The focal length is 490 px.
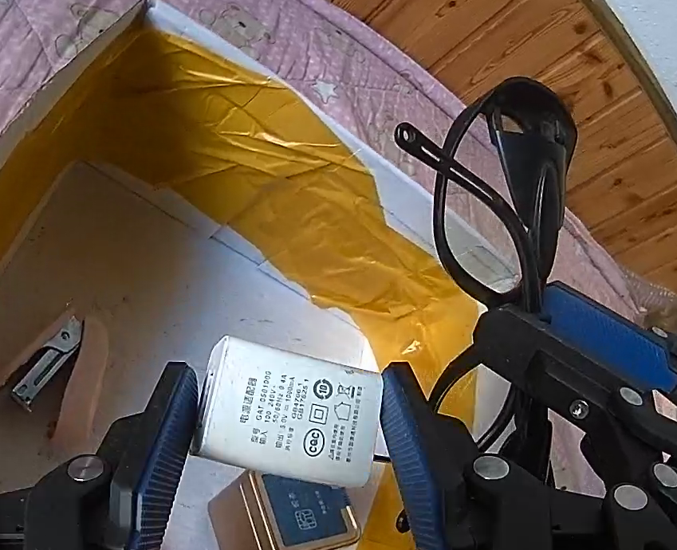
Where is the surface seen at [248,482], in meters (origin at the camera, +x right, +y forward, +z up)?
(-0.037, 0.194, -0.089)

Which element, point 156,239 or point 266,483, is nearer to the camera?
point 266,483

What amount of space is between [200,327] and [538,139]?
195mm

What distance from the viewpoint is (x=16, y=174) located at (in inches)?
5.46

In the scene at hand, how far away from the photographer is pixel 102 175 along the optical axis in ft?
0.788

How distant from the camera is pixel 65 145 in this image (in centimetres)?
18.5

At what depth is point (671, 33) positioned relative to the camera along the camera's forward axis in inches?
16.10

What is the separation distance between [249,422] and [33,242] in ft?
0.563

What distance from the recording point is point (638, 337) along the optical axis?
0.140m

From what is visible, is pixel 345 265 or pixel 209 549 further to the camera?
pixel 345 265

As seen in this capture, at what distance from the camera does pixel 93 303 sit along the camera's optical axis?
0.221m

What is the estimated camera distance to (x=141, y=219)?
25.3 cm

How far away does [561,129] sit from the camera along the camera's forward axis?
0.459 feet

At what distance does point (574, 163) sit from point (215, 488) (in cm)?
58.1

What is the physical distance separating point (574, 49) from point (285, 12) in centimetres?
31.6

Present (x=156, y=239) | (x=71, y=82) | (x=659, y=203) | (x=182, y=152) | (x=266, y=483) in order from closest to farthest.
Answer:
(x=71, y=82) < (x=266, y=483) < (x=182, y=152) < (x=156, y=239) < (x=659, y=203)

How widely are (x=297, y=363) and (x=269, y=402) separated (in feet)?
0.038

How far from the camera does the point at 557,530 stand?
0.233 feet

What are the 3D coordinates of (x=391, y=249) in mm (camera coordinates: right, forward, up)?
(28, 256, 13)

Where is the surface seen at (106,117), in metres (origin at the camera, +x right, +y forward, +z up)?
(-0.109, 0.204, 0.074)

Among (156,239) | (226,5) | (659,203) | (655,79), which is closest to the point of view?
(156,239)

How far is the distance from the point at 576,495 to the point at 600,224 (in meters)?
0.702

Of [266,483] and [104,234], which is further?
[104,234]
